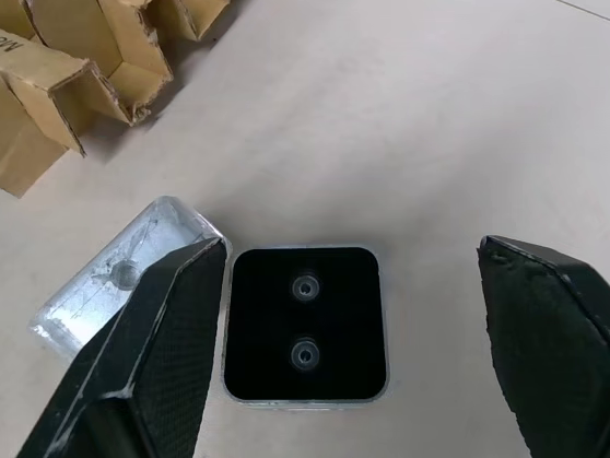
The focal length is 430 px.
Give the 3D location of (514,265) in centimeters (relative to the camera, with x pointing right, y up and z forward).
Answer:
(4.1, -0.7, 8.4)

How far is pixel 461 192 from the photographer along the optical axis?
155mm

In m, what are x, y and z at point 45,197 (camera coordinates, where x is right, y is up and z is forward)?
(-0.098, 0.012, 0.162)

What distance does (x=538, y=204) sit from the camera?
0.151 metres

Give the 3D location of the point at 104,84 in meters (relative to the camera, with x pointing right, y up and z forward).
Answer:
(-0.069, 0.050, 0.148)

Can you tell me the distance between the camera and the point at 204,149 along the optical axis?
6.61 inches

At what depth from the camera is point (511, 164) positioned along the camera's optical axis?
15.9 cm

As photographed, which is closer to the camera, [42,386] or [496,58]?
[42,386]

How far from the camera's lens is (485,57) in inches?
7.30

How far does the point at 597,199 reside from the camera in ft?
0.496

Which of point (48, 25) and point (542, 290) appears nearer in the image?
point (542, 290)

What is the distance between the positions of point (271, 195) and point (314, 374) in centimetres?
6.9

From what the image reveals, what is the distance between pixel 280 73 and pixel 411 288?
0.107m

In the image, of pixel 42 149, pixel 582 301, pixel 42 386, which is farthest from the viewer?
pixel 42 149

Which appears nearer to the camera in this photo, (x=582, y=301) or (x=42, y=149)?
(x=582, y=301)

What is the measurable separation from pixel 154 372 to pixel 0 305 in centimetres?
11.3

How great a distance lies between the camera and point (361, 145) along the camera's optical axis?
0.167 m

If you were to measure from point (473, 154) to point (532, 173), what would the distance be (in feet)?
0.072

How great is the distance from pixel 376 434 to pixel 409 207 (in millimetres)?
75

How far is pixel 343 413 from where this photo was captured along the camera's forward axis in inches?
4.86

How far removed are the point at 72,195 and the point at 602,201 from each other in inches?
7.61

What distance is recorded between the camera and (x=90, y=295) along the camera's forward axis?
120mm

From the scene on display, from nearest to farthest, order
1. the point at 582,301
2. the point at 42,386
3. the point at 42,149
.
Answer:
the point at 582,301, the point at 42,386, the point at 42,149
